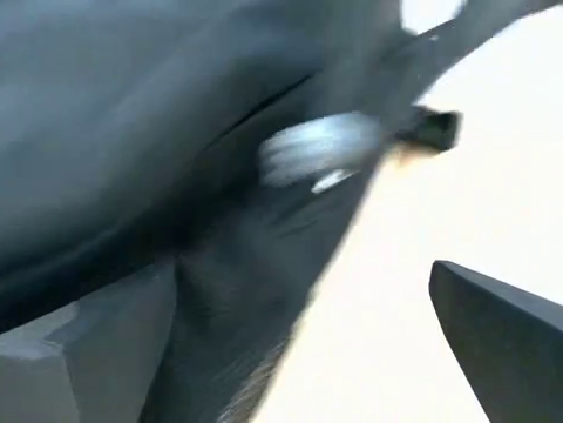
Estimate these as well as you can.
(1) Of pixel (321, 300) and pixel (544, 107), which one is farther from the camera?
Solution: pixel (544, 107)
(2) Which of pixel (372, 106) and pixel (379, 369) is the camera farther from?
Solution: pixel (379, 369)
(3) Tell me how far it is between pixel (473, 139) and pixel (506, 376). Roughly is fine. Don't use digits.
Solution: twenty-one centimetres
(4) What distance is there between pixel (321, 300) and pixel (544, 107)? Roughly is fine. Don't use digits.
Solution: twenty-two centimetres
